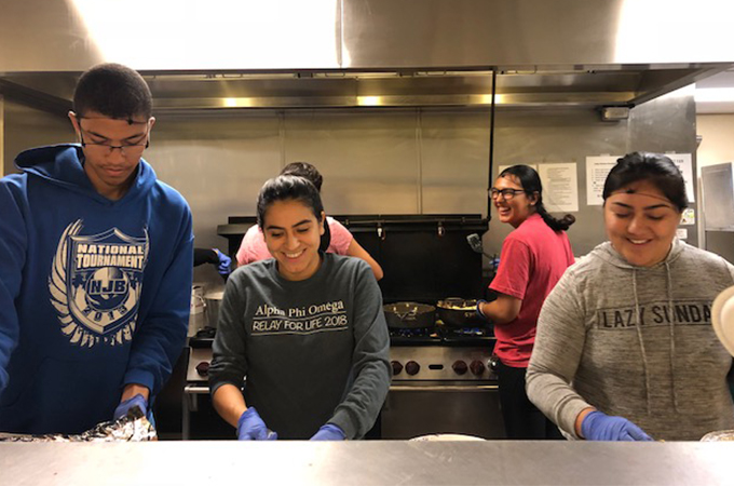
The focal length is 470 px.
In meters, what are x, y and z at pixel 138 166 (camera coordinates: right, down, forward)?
(-0.57, -0.19, 1.18)

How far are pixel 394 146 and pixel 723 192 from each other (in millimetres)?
2535

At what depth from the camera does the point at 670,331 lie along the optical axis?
3.41 ft

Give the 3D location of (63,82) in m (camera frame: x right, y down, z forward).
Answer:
(-1.46, -0.77, 2.25)

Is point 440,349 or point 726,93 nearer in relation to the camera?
point 440,349

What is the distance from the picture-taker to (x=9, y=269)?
3.25ft

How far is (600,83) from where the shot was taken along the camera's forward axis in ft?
8.89

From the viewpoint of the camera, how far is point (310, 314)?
1.19 meters

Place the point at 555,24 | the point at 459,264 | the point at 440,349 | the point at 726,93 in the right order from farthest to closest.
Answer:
the point at 726,93
the point at 459,264
the point at 440,349
the point at 555,24

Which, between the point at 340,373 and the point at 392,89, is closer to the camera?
the point at 340,373

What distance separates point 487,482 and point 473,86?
2.59 metres

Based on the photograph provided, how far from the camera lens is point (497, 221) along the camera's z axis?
2.85 metres

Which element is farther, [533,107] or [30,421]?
[533,107]

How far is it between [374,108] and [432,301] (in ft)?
3.95

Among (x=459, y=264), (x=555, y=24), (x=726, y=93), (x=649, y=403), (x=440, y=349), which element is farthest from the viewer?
(x=726, y=93)

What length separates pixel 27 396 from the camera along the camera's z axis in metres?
1.10

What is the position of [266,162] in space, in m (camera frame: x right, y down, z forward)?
(-0.62, -0.50, 2.89)

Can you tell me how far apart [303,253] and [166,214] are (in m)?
0.37

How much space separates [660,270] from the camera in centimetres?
107

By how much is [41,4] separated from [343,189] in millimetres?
1666

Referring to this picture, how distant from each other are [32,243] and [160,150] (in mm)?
2031

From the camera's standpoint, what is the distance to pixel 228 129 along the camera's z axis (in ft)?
9.50

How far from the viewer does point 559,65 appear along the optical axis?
1.70m
